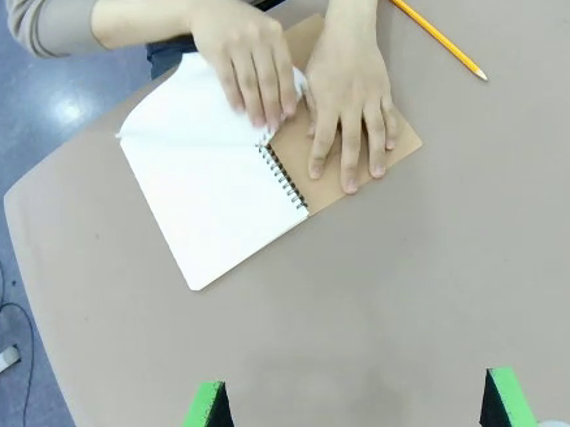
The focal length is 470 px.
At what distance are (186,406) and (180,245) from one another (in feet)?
0.554

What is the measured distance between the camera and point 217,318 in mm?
465

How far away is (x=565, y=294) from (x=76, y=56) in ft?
6.340

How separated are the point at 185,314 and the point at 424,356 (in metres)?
0.243

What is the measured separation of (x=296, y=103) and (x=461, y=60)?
0.185 m

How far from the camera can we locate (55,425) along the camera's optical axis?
1.433 m

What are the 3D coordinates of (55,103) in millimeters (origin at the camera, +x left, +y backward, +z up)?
(938, -1736, 452)

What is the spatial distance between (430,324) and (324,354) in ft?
0.339

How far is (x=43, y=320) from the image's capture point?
0.517m

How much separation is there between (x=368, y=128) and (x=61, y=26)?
358mm

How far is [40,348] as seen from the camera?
1.504m

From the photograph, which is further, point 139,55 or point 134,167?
point 139,55

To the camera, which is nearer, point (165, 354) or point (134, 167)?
point (165, 354)

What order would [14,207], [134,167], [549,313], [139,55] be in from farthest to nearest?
[139,55], [14,207], [134,167], [549,313]

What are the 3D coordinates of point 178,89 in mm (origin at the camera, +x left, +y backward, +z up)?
(127, -539, 148)

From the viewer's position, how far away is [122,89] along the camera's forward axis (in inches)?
65.28

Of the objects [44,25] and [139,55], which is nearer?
[44,25]

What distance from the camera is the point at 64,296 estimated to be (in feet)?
1.697

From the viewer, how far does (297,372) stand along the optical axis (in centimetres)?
43.3

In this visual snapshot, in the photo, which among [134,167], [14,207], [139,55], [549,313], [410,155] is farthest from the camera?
[139,55]

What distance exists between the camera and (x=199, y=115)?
52.0 cm

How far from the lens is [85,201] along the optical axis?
53.9cm

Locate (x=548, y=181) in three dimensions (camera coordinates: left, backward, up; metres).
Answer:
(-0.261, -0.418, 0.034)
